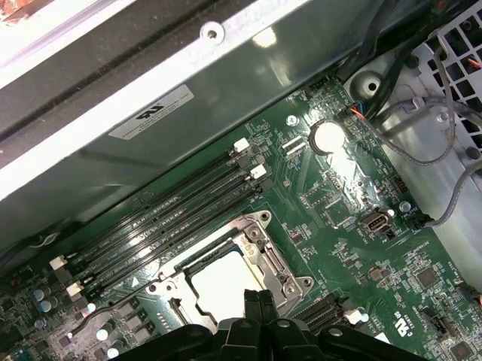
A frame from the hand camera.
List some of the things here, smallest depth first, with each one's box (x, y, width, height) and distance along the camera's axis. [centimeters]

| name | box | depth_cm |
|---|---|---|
| metal screw | [200, 22, 25, 22] | 6.1 |
| metal screw | [328, 328, 15, 9] | 10.2 |
| metal screw | [277, 320, 13, 8] | 11.0 |
| gray cable | [426, 160, 56, 67] | 15.3 |
| black cable | [337, 0, 61, 83] | 15.7 |
| cylindrical capacitor | [40, 297, 18, 16] | 20.2 |
| cylindrical capacitor | [96, 322, 17, 19] | 20.2 |
| gray cable | [372, 96, 110, 32] | 20.3 |
| cylindrical capacitor | [32, 286, 18, 16] | 20.3 |
| cylindrical capacitor | [107, 340, 17, 19] | 20.7 |
| metal screw | [286, 115, 13, 11] | 20.8 |
| metal screw | [399, 201, 12, 12] | 20.9 |
| black cable | [67, 279, 93, 59] | 20.9 |
| green motherboard | [0, 79, 482, 281] | 21.0 |
| metal screw | [436, 111, 13, 12] | 22.1 |

